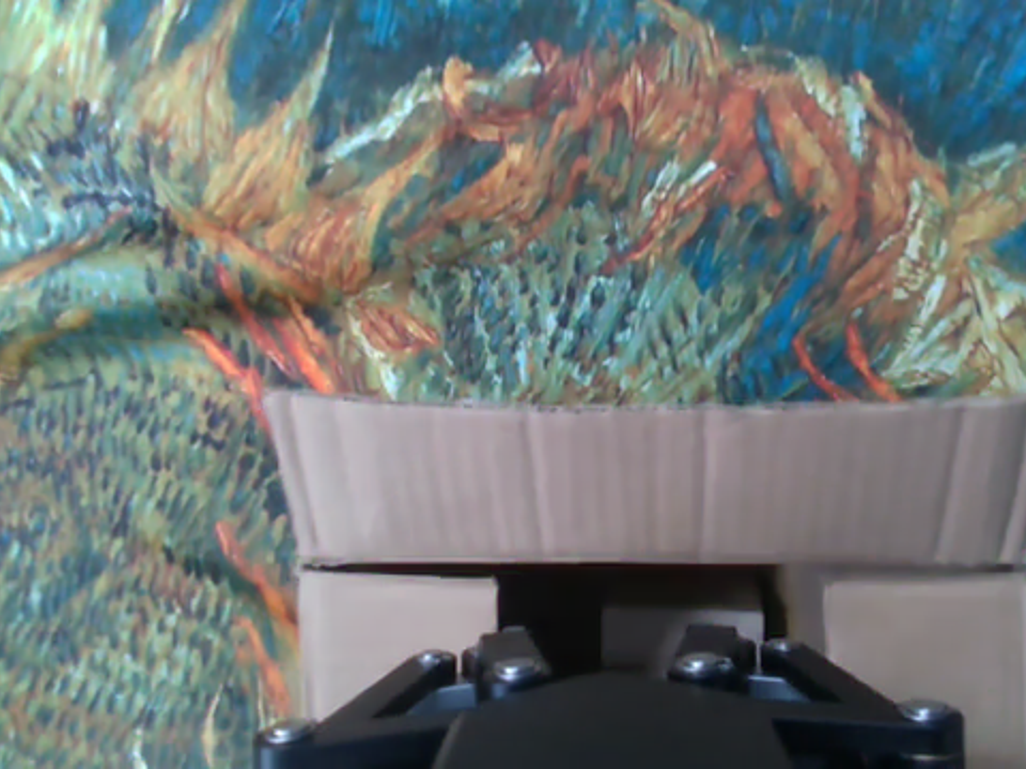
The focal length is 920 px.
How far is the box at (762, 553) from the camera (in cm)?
25.5
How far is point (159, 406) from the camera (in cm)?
40.1
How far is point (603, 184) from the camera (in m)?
0.387
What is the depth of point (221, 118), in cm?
39.5
